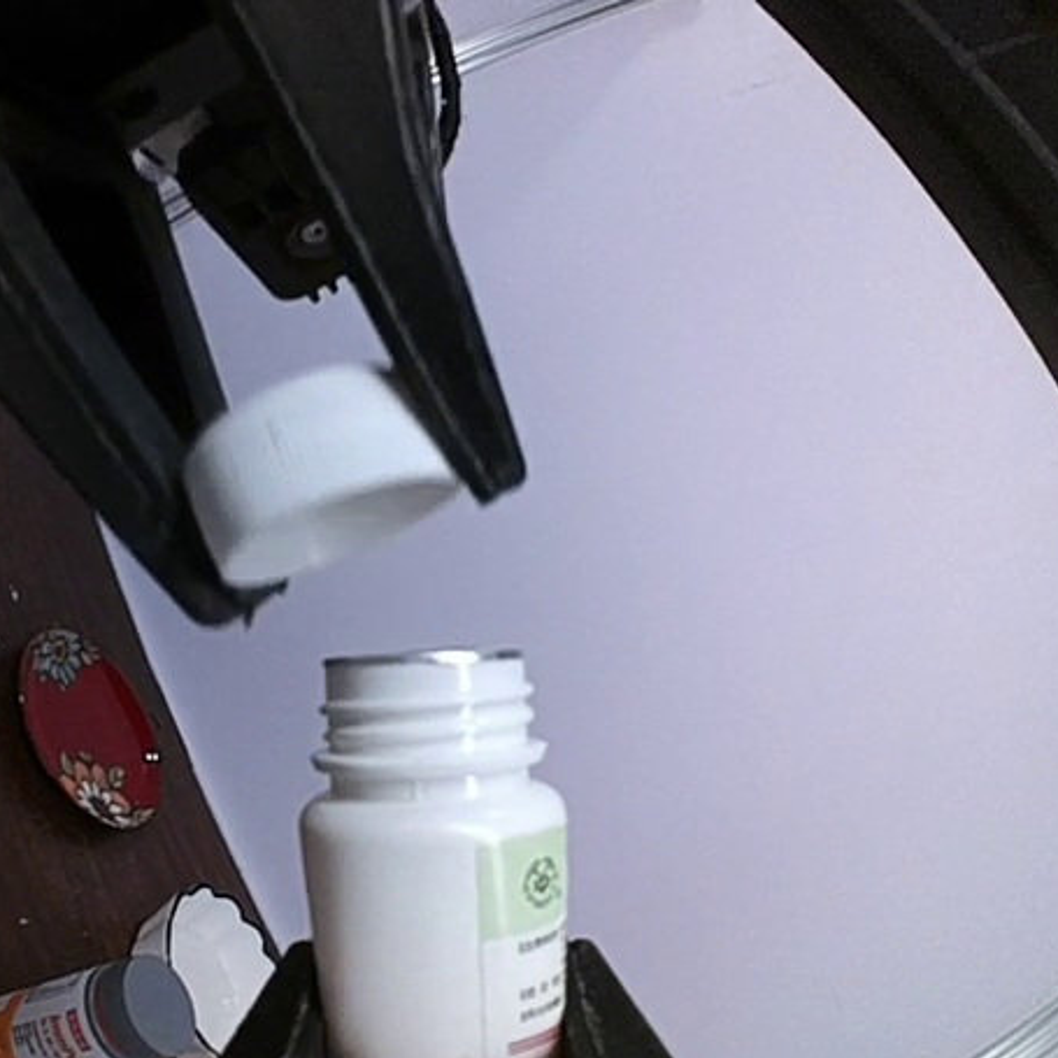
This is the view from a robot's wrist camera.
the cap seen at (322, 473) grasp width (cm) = 2.1
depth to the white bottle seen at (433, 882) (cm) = 7.0
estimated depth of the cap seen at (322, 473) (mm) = 62
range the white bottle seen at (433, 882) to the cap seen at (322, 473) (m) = 0.039
